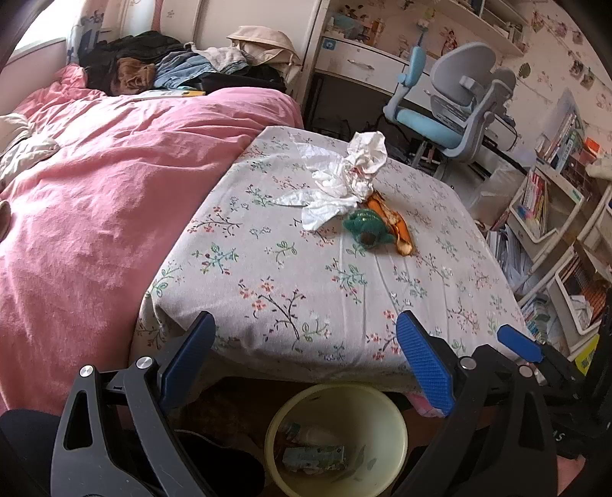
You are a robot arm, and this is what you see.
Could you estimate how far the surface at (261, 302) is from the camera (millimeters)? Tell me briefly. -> 186 mm, roughly.
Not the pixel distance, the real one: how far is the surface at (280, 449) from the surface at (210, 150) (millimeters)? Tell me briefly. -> Estimated: 580 mm.
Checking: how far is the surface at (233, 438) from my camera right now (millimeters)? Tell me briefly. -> I'd say 335 mm.
